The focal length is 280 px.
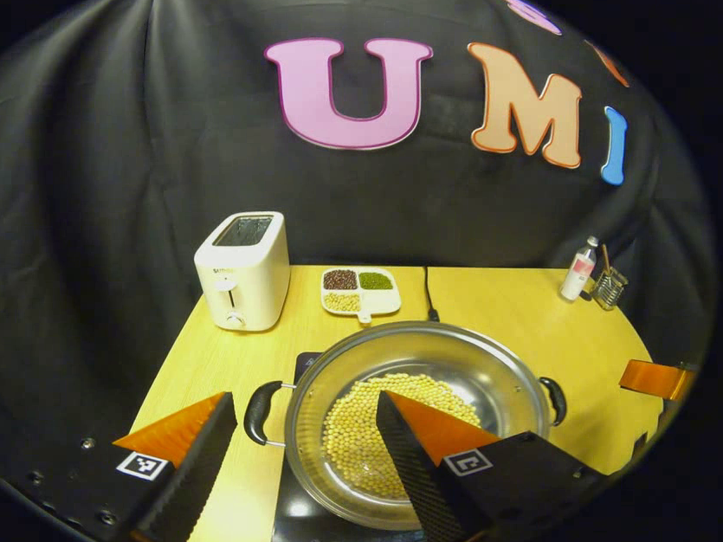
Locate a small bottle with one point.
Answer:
(578,270)

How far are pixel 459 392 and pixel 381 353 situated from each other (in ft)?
0.390

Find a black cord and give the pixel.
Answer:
[428,292]

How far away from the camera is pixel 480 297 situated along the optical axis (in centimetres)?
56.9

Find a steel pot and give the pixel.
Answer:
(360, 439)

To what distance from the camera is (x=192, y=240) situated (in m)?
0.542

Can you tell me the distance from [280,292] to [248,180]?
0.896 ft

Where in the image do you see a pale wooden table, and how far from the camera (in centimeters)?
(207,370), 33.8 centimeters

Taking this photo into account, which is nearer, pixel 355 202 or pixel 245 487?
pixel 245 487

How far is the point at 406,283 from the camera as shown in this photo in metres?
0.593

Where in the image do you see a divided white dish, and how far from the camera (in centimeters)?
(360,292), 53.4 centimeters

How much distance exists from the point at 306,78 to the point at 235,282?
17.53 inches

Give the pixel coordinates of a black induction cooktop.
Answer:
(306, 534)

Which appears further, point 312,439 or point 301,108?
point 301,108

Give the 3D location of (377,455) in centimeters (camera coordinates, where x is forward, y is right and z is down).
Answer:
(22.1, 2.8, 20.9)

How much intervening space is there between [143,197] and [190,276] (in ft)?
0.843

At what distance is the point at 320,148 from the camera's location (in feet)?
1.598

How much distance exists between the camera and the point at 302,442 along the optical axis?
0.192 m

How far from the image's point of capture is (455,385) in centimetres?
30.7

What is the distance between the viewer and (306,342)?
16.56 inches

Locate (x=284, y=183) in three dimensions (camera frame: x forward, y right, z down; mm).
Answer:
(520, -149, -203)

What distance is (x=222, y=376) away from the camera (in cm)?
33.4

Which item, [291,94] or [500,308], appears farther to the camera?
[500,308]
